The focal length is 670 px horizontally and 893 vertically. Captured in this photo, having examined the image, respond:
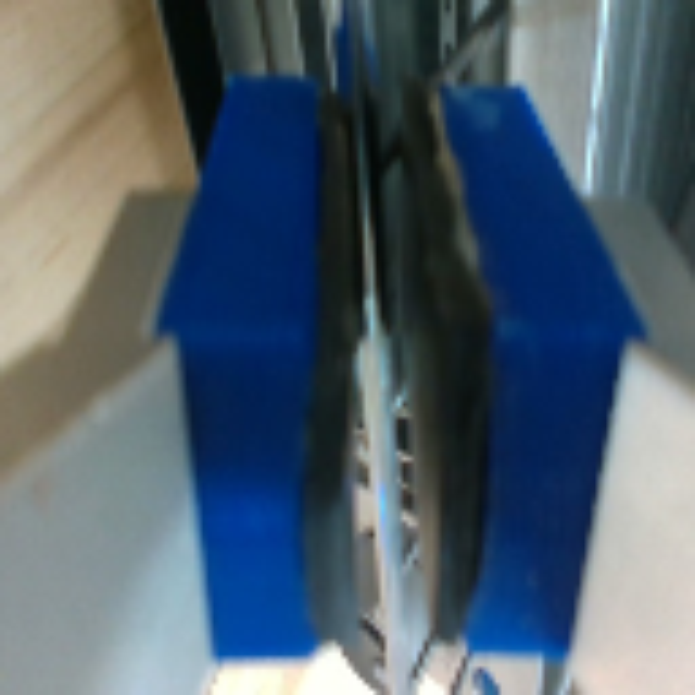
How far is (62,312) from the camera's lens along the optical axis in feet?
0.499

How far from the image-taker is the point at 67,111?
14.4 centimetres

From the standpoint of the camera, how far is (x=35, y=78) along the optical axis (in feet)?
0.448

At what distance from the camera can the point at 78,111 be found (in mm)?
146

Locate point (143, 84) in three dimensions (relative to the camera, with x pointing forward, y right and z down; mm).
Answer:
(159, -48, -46)

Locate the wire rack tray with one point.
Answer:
[388, 480]

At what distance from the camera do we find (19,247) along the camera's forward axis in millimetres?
140

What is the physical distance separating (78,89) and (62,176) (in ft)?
0.047

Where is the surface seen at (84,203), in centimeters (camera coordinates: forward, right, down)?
(15.2, -5.9, -2.4)

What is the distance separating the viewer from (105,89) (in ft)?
0.494

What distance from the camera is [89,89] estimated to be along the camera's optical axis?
14.7 centimetres

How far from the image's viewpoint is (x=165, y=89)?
0.540 ft
